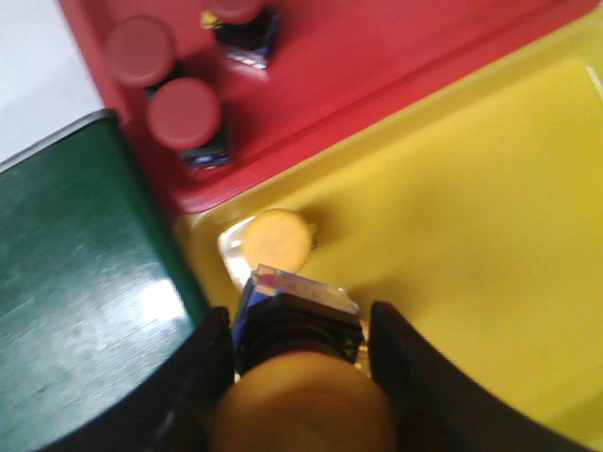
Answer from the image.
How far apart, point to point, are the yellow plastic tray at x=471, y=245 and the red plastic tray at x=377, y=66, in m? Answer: 0.14 m.
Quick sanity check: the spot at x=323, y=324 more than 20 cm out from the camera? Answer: No.
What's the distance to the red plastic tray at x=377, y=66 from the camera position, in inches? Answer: 13 in.
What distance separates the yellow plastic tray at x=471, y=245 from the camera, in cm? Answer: 32 cm.
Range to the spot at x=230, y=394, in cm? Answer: 9 cm.
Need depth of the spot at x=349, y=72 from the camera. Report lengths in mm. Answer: 327 mm.
